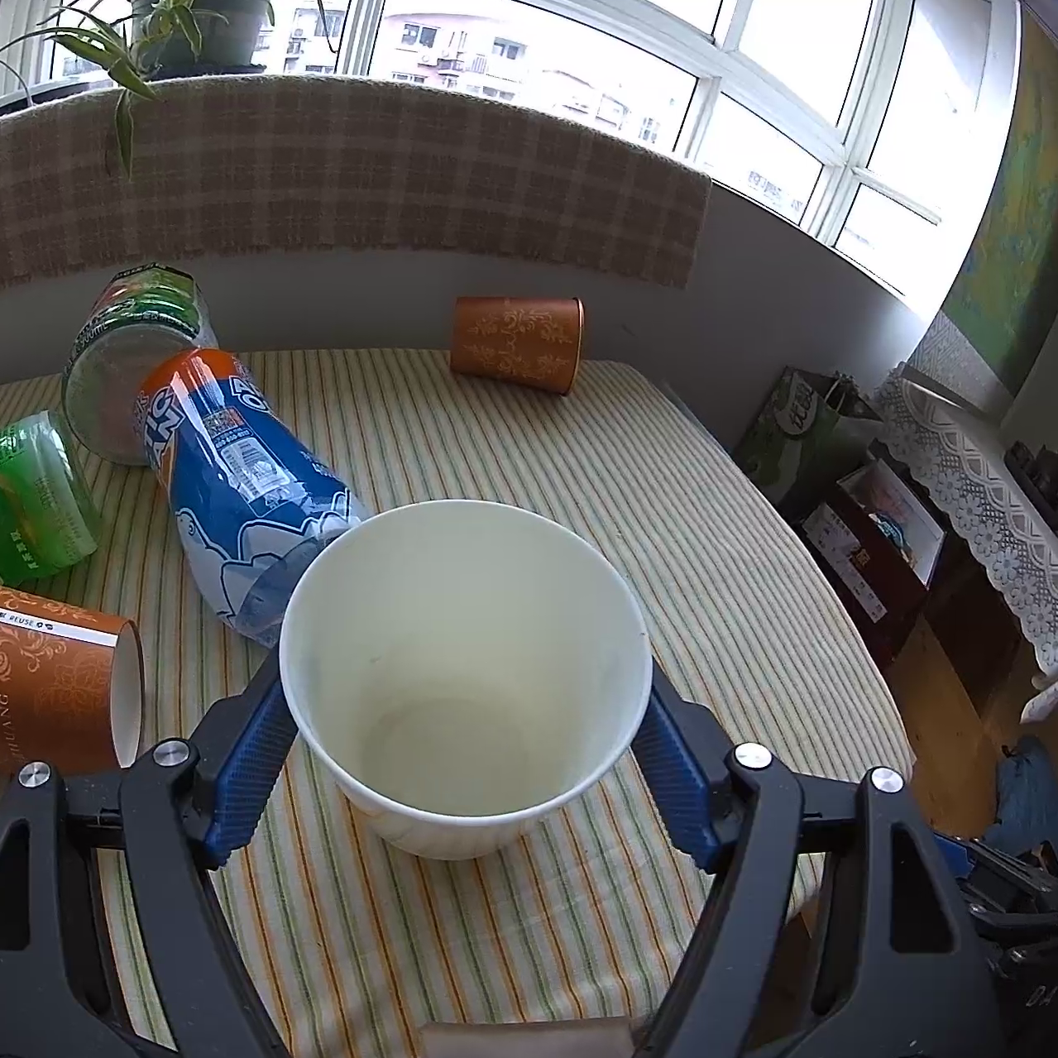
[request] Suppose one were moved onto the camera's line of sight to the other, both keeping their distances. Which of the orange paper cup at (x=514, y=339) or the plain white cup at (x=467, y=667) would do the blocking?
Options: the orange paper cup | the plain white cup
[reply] the plain white cup
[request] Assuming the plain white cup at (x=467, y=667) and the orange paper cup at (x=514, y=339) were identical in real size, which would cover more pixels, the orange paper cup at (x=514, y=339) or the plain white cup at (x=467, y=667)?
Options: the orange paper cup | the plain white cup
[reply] the plain white cup
